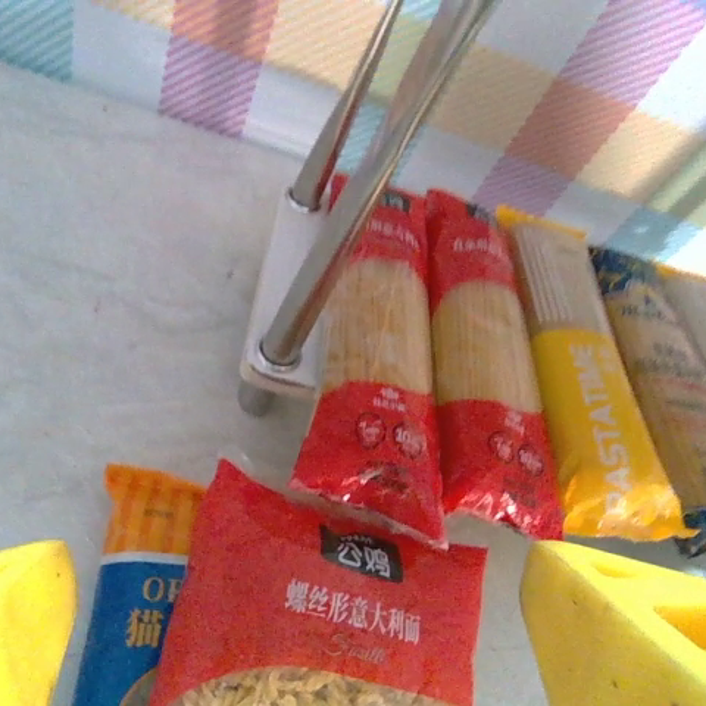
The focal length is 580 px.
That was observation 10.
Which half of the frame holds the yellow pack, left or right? Right.
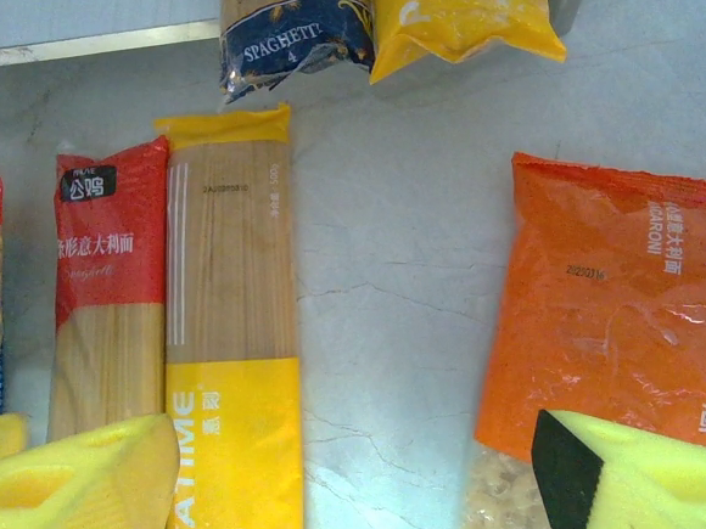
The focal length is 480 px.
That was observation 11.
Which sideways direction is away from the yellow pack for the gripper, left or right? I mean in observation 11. Right.
